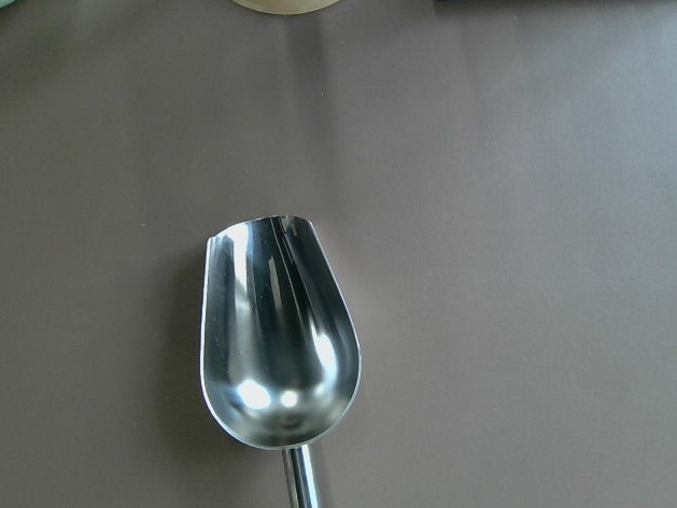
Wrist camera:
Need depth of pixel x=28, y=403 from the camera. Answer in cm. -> About 33.7 cm
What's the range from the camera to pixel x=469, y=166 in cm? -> About 34.0 cm
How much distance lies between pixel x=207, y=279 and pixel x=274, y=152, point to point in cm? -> About 9.9 cm
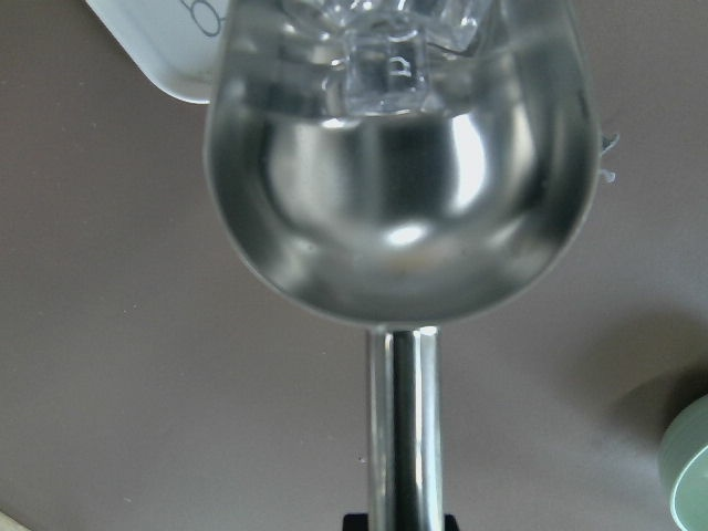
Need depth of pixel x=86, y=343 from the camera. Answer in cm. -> About 35.2 cm
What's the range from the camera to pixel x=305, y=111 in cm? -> About 14.3 cm
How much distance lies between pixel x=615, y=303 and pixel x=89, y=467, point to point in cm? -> About 41.1 cm
